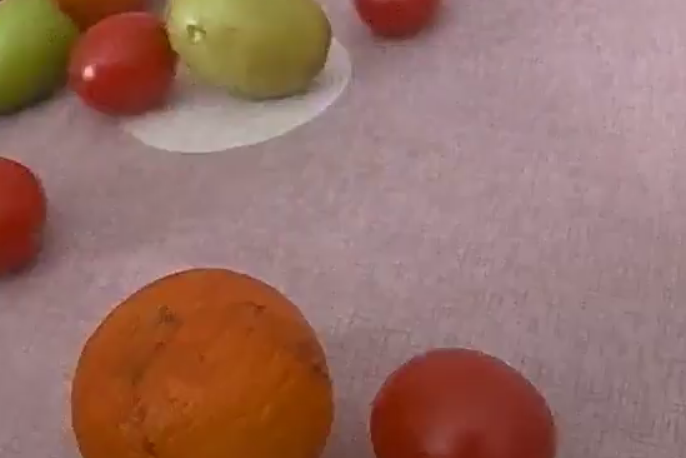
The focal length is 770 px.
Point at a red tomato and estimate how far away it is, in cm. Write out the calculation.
Location: (465, 436)
Opposite edges: (370, 431), (555, 431)
Span in pixels = 555 − 370 = 185 px
Actual span ≈ 2.8 cm
Distance from the camera = focal length × actual span ÷ span in pixels = 770 × 2.8 ÷ 185 = 11.7 cm
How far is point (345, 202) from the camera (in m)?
0.180
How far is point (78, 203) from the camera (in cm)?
18.4
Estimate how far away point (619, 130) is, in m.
0.189
